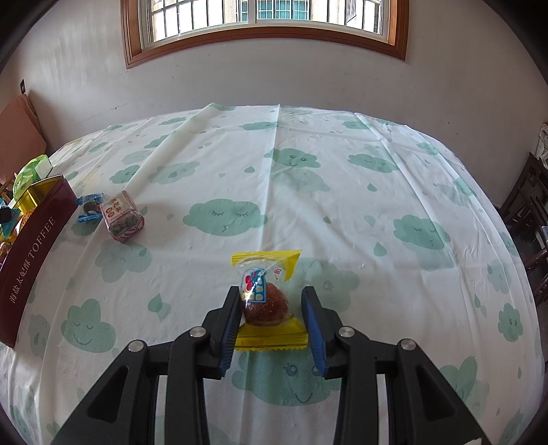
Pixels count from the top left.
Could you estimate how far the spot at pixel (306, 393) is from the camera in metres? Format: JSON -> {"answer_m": 0.091}
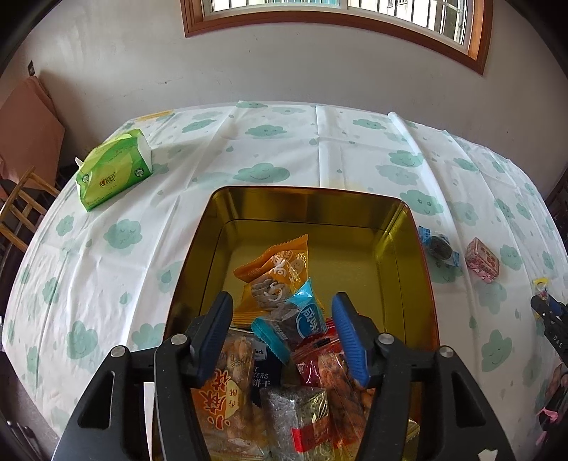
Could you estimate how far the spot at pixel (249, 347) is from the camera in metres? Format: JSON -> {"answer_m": 0.126}
